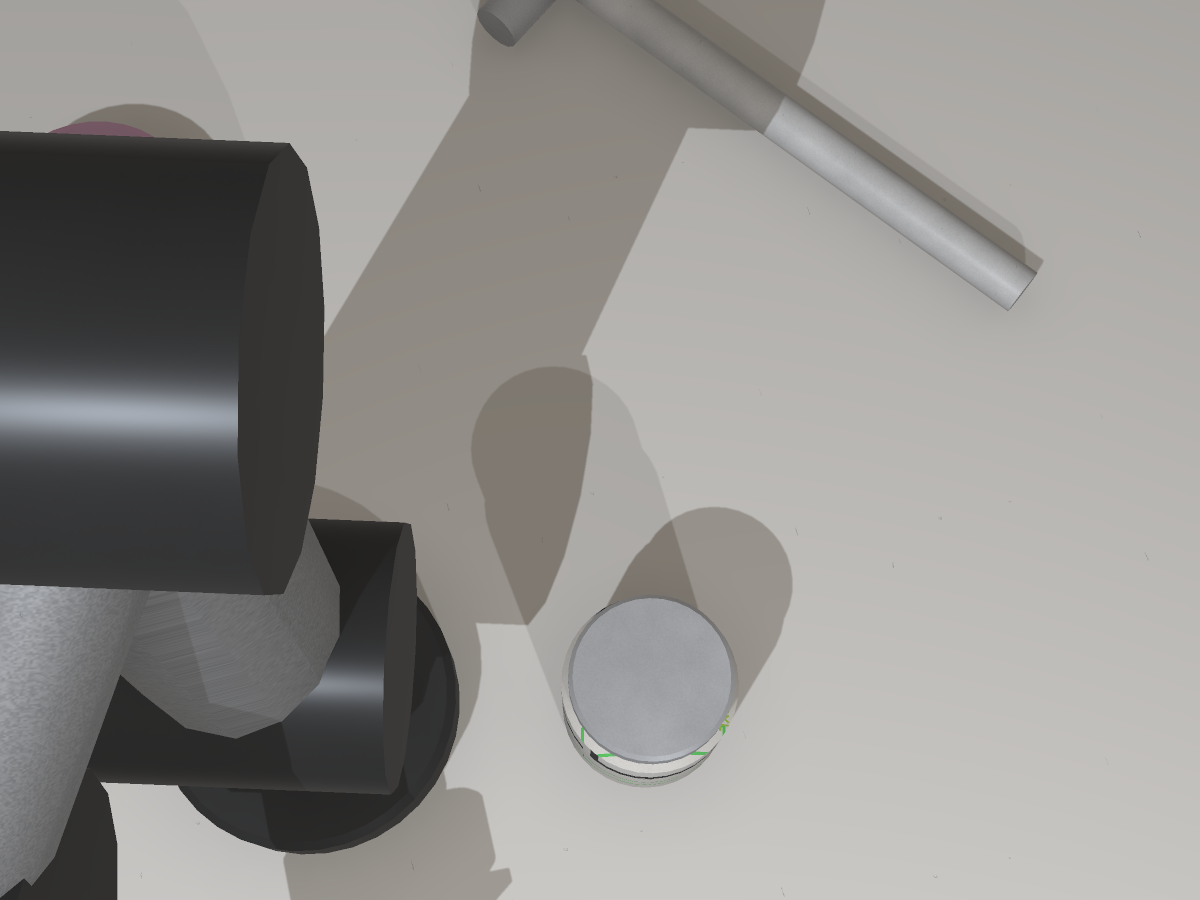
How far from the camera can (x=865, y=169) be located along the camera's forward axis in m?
0.889

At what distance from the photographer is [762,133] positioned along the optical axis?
911mm

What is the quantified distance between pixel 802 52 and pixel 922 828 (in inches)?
16.71

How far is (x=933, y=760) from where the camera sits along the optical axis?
827mm

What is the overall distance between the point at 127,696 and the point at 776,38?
0.527 meters

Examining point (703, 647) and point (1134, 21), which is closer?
point (703, 647)

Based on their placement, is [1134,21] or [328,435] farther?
[1134,21]

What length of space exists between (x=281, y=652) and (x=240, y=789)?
0.813 feet

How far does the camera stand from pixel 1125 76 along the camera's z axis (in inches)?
36.81

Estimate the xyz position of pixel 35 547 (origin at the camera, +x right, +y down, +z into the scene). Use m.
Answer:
(-0.125, 0.022, 0.372)

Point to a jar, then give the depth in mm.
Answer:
(648, 690), 739 mm

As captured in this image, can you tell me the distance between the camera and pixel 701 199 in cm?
91.1

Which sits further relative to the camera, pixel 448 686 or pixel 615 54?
pixel 615 54

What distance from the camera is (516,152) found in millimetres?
918

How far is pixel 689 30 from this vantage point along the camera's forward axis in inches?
35.94

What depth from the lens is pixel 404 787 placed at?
78.6cm

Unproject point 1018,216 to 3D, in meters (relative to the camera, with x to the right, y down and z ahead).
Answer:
(0.226, -0.126, 0.910)

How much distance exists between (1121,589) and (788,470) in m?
0.178
